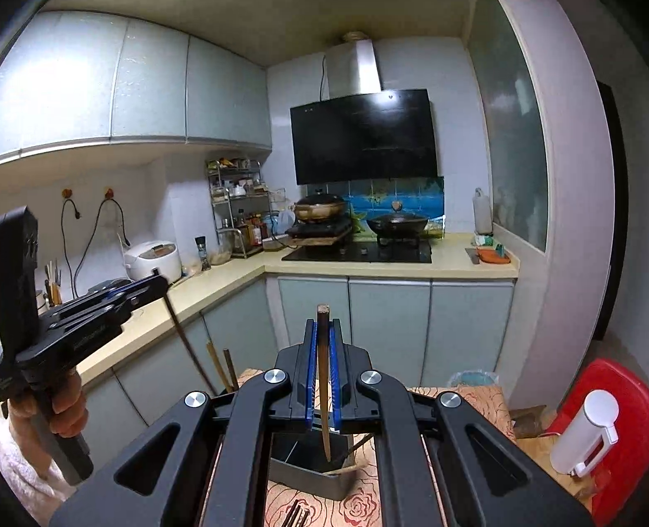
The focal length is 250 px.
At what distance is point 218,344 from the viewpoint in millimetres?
977

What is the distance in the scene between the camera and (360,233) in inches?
64.20

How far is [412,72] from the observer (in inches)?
46.30

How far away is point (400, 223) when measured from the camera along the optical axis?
112.2 centimetres

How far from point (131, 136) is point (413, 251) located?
1.40 m

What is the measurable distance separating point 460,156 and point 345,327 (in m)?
1.18

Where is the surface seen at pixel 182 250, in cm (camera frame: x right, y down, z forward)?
(-75.7, -7.1, 121.2)

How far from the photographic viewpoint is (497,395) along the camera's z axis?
0.42 meters

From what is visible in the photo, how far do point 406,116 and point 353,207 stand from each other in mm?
666

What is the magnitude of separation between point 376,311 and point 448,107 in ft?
4.12

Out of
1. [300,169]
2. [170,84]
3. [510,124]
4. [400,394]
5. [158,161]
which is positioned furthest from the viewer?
[300,169]

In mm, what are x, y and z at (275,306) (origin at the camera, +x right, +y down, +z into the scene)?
(-263, 228, 1334)

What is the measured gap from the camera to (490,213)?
1.21m

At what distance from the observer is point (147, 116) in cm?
75.6

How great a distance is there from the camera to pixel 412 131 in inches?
47.74

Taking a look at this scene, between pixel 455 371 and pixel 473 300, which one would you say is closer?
pixel 473 300

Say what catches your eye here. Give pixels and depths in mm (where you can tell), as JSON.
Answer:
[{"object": "paler chopstick", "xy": [323, 392]}, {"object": "white kettle", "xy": [586, 433]}, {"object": "rose-patterned tablecloth", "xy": [358, 503]}, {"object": "red stool", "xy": [623, 392]}, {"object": "dark grey utensil holder", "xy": [309, 470], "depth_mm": 252}]

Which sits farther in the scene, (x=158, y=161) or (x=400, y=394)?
(x=158, y=161)
